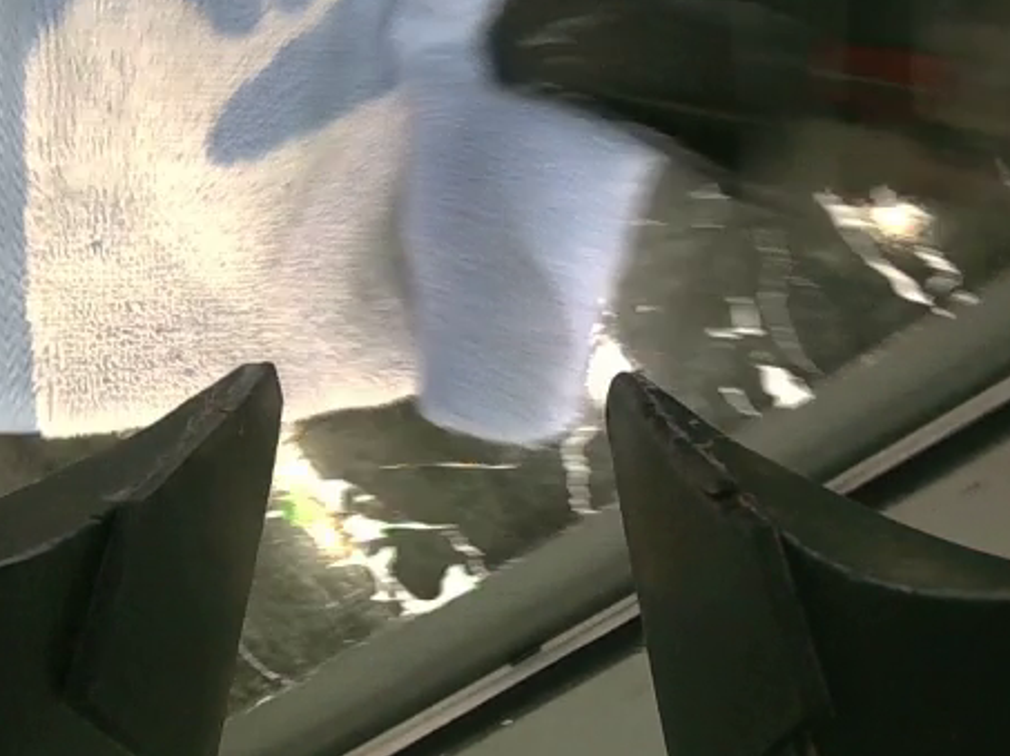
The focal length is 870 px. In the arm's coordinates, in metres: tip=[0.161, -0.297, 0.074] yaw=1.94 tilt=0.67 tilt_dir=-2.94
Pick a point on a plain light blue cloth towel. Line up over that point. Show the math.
Plain light blue cloth towel: pixel (235, 143)
Going straight down, the gripper lands at: (420, 341)
Error right in the image ≈ -0.039 m
Error up in the image ≈ 0.041 m
Image right, in the arm's axes = (cos(yaw), sin(yaw)) = (cos(1.94), sin(1.94)) = (-0.361, 0.933)
Image up, in the arm's axes = (-sin(yaw), cos(yaw)) = (-0.933, -0.361)
Move = error right × image right + error up × image up = -0.039 × (-0.361, 0.933) + 0.041 × (-0.933, -0.361) = (-0.024, -0.051) m
Goal = tip + move = (0.161, -0.297) + (-0.024, -0.051) = (0.137, -0.348) m
Distance to move = √((-0.024)² + (-0.051)²) = 0.056 m
Lined up before moving (within 0.02 m)? 0.056 ≥ 0.02, so no
